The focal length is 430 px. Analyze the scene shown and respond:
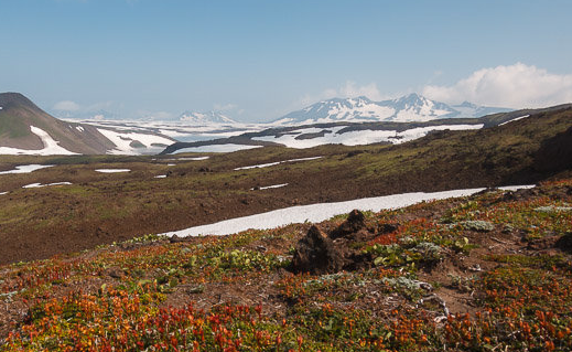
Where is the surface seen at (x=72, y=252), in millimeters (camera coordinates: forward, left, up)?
(35575, 19730, -7036)

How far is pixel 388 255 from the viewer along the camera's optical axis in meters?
16.2

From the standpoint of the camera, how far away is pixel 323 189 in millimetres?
58608

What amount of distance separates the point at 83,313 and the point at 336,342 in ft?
22.0

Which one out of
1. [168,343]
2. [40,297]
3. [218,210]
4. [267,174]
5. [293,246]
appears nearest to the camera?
[168,343]

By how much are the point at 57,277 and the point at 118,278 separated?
2386mm

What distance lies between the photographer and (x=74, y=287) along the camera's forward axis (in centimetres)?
1394

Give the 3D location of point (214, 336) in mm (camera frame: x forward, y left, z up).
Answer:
(9292, 1740, -3615)

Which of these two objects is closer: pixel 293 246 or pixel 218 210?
pixel 293 246

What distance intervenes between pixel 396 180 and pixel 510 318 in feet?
160

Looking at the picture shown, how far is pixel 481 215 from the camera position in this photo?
2247 cm

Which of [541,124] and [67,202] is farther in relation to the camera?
[541,124]

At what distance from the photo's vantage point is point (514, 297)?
487 inches

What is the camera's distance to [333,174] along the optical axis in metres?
68.4

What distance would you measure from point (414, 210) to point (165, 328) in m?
23.0

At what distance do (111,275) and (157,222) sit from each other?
3072 cm

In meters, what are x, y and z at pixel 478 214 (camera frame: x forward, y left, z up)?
(22.86, -8.82, -2.03)

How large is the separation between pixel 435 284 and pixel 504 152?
5222 centimetres

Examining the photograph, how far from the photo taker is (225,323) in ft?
33.3

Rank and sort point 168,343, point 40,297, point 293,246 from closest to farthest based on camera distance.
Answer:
point 168,343 → point 40,297 → point 293,246

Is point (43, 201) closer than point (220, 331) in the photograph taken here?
No

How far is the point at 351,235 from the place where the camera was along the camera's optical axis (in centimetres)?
2223

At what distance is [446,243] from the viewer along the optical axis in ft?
56.0
